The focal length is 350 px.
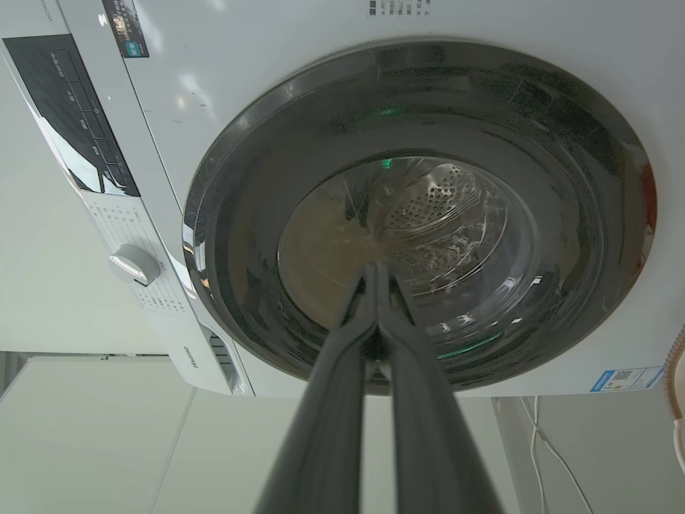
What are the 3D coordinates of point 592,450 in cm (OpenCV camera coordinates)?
(60.9, 47.6, 79.4)

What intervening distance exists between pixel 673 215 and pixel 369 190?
347 millimetres

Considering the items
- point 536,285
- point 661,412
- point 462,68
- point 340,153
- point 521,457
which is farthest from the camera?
point 521,457

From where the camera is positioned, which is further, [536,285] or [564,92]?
[536,285]

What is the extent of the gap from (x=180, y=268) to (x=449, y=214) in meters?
0.35

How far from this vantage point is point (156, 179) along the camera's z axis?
399 millimetres

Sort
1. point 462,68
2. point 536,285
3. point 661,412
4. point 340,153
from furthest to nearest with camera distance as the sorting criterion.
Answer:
point 661,412 > point 536,285 > point 340,153 > point 462,68

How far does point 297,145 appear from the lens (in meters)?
0.30

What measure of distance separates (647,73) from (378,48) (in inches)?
9.45

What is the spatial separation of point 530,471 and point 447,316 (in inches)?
40.69

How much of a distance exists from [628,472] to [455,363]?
0.56 metres

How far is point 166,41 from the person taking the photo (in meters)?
0.31

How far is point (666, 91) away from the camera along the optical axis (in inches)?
11.10

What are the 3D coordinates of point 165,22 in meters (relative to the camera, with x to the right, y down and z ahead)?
(-0.149, -0.197, 0.298)

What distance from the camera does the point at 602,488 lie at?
75.9 centimetres

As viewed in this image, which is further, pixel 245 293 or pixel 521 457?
pixel 521 457

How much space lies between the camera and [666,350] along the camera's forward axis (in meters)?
0.51

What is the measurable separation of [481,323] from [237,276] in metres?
0.32

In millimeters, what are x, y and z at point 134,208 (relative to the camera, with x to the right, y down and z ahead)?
(-245, -57, 431)

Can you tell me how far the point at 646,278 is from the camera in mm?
415

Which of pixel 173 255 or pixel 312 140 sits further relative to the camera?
pixel 173 255

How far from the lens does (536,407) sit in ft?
3.54

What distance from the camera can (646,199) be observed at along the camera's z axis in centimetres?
31.2
